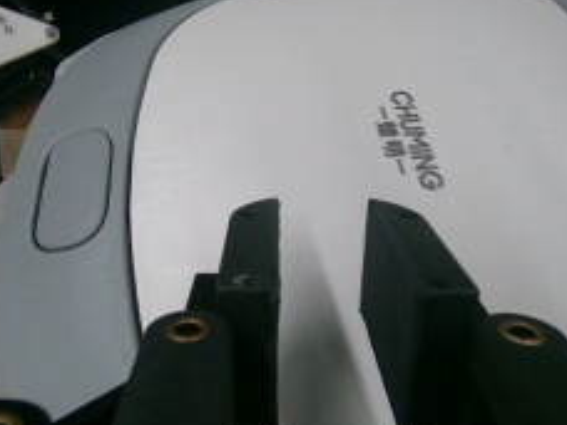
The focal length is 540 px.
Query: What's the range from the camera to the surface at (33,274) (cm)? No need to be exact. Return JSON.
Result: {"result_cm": 13}
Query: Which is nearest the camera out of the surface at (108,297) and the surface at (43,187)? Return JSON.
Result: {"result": "surface at (108,297)"}
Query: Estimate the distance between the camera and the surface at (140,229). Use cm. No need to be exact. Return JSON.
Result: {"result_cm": 14}
